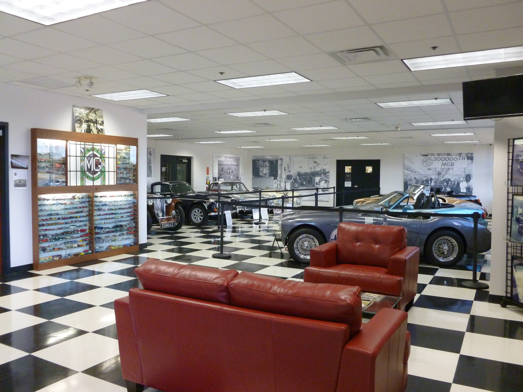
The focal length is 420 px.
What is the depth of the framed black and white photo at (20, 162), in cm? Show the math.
Edges: (10, 161), (28, 161)
Actual size ≈ 27.8 cm
Apparent size = 28 - 10 = 18 px
Depth = focal length × actual size / apparent size = 420 × 27.8 / 18 = 648.7 cm
